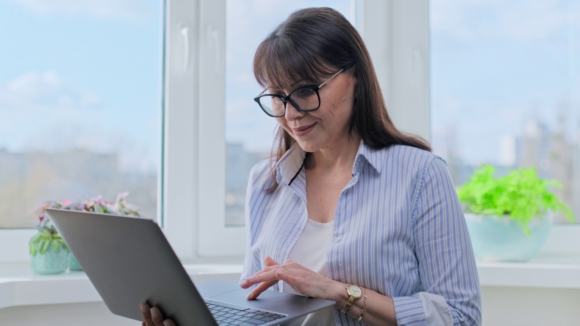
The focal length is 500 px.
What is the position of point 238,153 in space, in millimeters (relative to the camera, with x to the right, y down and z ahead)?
(-194, -37, 1880)

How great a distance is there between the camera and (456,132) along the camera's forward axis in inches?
77.9

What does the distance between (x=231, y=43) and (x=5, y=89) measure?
0.79m

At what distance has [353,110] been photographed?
121 cm

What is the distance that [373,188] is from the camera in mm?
1143

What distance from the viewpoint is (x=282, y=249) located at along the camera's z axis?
3.88 feet

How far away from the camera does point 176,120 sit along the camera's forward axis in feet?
5.84

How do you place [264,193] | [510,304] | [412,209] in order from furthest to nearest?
[510,304] > [264,193] > [412,209]

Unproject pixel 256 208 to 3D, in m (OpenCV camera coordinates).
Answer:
(-0.09, 0.12, 1.34)

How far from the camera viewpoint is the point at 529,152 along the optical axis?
1978mm

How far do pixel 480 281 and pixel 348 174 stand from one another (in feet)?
2.32

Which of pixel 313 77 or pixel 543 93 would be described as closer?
pixel 313 77

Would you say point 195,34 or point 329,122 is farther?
point 195,34

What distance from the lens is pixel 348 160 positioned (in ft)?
4.16

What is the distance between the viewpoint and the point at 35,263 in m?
1.53

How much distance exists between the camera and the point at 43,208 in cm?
156

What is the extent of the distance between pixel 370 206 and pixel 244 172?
852mm

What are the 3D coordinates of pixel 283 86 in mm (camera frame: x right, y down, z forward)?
(-14, -175, 1144)

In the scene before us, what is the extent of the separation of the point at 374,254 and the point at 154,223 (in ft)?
1.71

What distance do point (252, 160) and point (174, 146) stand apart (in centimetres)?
30

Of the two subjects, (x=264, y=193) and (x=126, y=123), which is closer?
(x=264, y=193)

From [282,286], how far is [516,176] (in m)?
1.03

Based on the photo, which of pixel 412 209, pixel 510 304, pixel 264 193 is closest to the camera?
pixel 412 209
